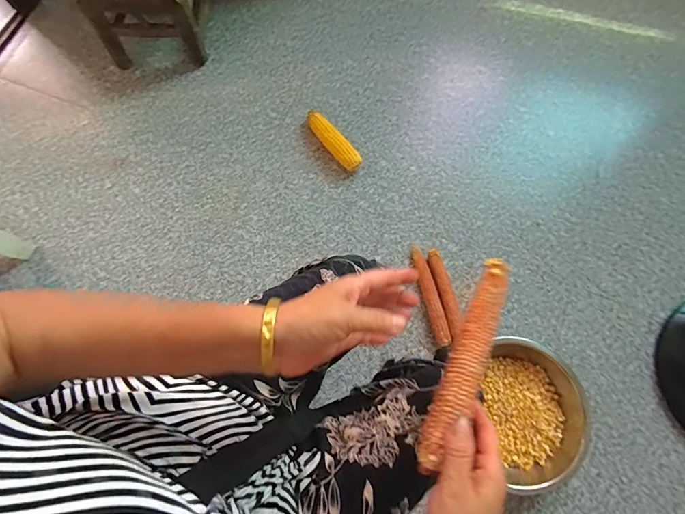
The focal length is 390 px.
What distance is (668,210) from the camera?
0.97 m

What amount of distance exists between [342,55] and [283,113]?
0.26 metres

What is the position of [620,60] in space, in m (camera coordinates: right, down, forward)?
(0.809, -0.572, 1.131)

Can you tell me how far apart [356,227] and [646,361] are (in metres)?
0.72

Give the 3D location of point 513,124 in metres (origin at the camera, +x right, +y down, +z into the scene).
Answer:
(0.457, -0.356, 1.041)

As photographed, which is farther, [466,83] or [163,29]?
[466,83]

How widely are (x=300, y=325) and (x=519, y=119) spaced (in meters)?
1.01

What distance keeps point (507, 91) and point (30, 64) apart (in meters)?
1.30

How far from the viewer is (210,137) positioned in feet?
3.34

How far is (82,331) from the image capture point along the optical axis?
27.6 cm

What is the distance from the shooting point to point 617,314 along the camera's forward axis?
0.90 meters

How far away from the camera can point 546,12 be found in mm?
1169

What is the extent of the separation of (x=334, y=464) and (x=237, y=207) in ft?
2.26

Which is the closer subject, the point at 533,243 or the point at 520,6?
the point at 533,243

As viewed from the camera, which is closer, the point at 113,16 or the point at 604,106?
the point at 113,16

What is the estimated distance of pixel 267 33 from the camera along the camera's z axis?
1123 millimetres

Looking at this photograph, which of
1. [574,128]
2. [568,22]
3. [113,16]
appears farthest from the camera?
[568,22]

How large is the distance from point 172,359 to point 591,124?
1191 mm

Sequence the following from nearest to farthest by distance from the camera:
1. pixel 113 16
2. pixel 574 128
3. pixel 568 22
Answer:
1. pixel 113 16
2. pixel 574 128
3. pixel 568 22

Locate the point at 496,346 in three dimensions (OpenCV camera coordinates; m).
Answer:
(0.332, 0.193, 0.837)

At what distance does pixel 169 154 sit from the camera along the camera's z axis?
0.99 metres

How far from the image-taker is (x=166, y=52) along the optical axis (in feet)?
3.55

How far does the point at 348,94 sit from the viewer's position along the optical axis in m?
1.06
